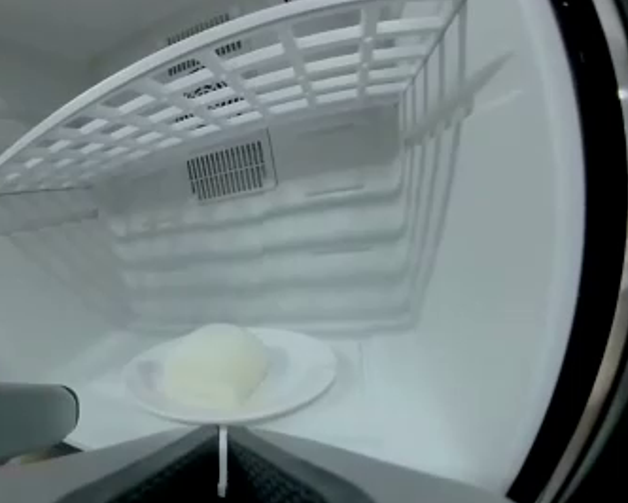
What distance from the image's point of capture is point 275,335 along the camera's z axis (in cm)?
28.6

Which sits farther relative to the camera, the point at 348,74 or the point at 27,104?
the point at 27,104

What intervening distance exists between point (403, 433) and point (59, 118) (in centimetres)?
26.8

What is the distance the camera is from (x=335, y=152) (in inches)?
11.00

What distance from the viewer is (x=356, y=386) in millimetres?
205

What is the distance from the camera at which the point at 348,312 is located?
0.303m

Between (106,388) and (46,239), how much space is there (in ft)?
0.572

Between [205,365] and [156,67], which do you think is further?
[205,365]

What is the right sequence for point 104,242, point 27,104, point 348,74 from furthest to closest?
point 104,242 → point 27,104 → point 348,74

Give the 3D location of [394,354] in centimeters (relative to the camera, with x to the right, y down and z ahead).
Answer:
(7.1, 8.5, 23.8)

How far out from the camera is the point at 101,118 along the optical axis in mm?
131

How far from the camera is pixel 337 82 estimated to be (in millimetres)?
176

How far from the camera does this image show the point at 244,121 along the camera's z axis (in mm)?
216

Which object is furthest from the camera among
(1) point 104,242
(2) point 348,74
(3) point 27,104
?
(1) point 104,242

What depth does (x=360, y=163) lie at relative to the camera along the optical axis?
278 millimetres

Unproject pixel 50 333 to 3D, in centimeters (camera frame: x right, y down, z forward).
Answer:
(-26.6, 8.0, 20.3)

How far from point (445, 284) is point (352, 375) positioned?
0.099m

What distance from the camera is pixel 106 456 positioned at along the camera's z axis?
0.053 m

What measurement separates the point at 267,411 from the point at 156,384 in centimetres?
10.5

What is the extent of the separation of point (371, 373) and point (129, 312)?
1.036ft

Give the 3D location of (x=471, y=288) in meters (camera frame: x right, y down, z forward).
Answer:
(0.080, 0.017, 0.143)

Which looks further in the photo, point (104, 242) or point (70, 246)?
point (104, 242)

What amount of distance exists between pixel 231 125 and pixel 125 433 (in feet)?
0.828
